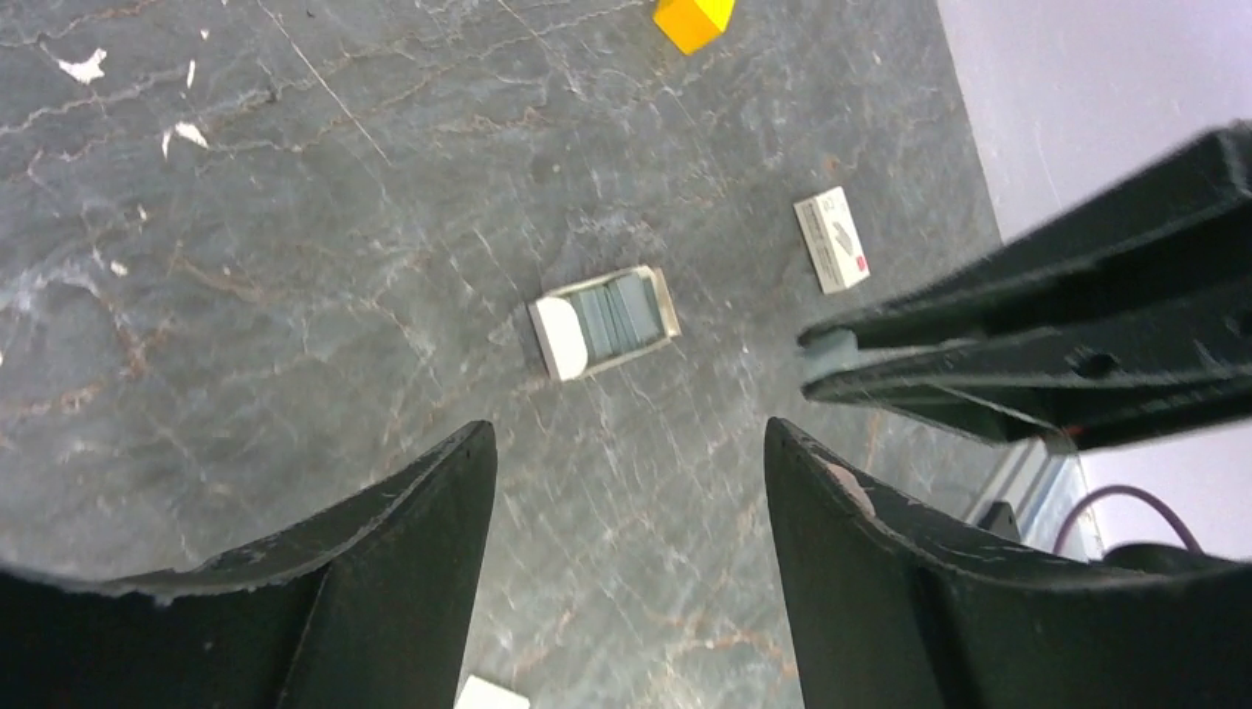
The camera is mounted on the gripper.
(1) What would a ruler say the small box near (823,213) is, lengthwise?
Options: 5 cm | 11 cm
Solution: 5 cm
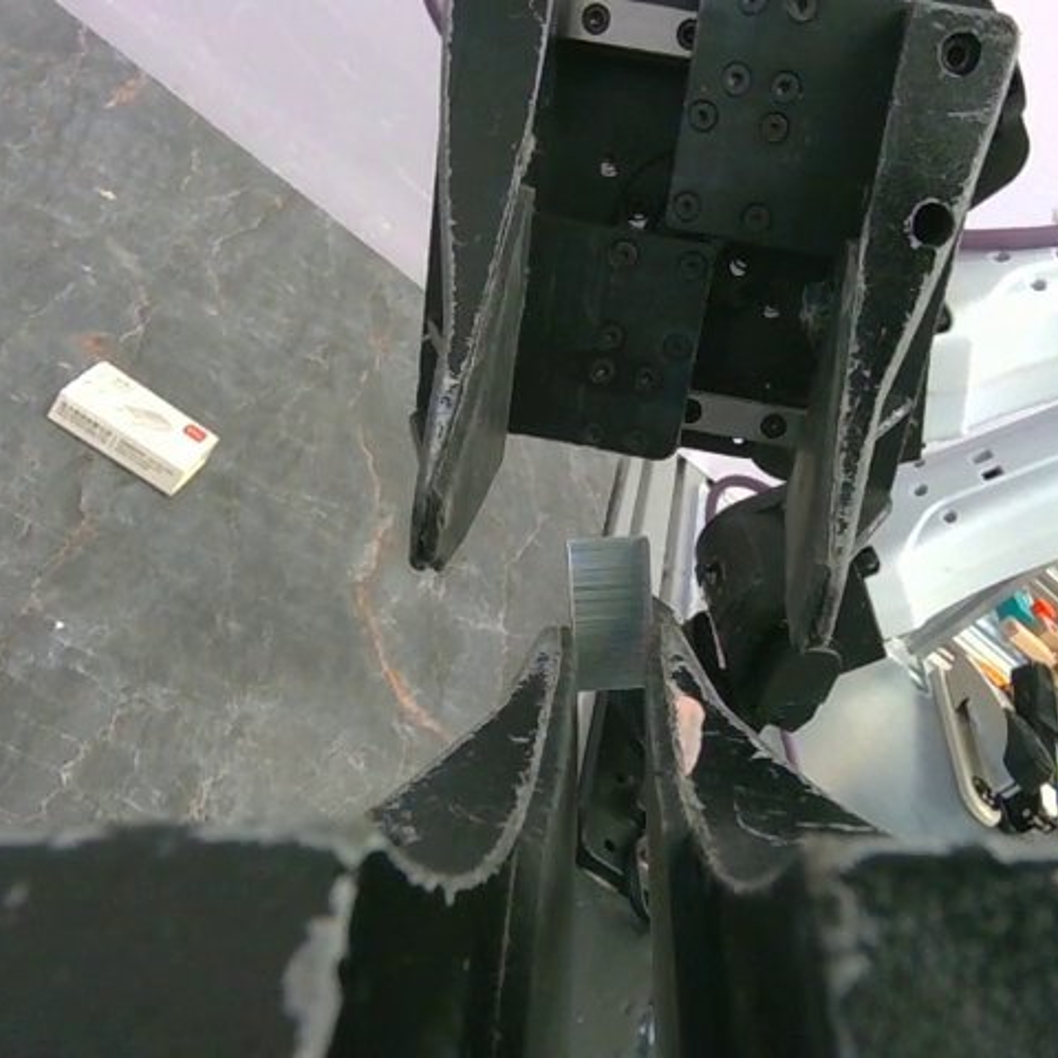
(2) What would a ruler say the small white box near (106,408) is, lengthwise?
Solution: 6 cm
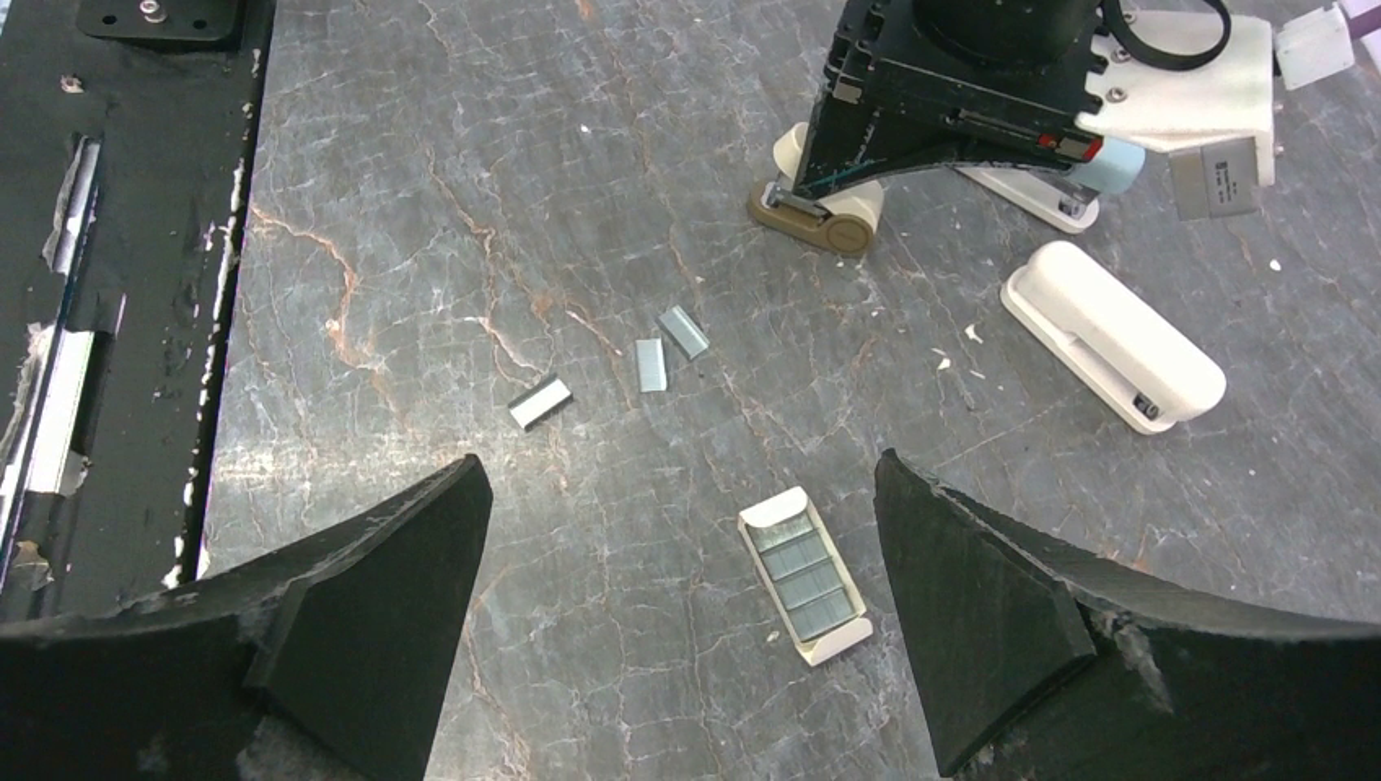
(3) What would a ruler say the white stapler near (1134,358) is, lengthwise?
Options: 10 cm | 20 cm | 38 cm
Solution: 10 cm
